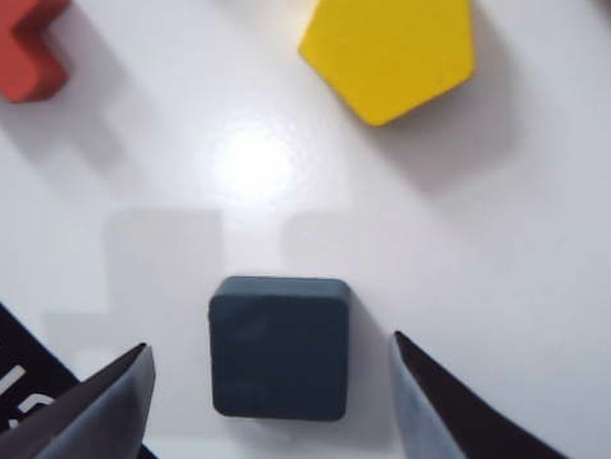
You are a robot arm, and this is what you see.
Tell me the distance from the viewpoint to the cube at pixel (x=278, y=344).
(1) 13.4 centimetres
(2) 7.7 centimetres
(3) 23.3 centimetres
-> 1
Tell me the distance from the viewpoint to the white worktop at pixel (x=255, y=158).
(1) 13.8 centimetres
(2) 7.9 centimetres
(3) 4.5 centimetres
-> 1
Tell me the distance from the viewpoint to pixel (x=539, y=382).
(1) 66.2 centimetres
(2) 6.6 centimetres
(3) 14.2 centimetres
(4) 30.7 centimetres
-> 3
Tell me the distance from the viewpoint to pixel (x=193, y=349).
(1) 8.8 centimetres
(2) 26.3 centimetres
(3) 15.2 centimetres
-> 3
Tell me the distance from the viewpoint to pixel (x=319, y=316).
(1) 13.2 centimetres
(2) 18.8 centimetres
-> 1
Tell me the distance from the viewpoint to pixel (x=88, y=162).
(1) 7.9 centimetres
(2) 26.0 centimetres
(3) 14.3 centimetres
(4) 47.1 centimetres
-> 3
